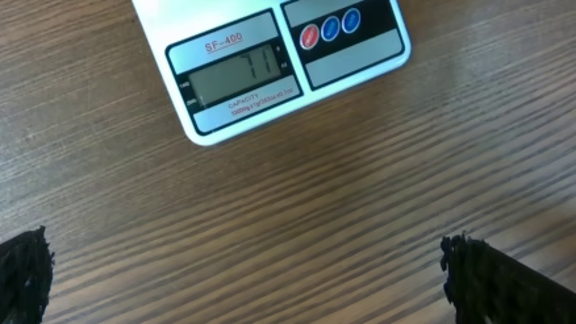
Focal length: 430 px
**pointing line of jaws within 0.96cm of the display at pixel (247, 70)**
nope

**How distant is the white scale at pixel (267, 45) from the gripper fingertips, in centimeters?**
about 17.2cm

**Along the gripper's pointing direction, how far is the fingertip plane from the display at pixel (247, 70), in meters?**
about 0.164m

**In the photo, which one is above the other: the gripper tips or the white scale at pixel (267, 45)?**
the white scale at pixel (267, 45)

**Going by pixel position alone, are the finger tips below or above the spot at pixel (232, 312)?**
above

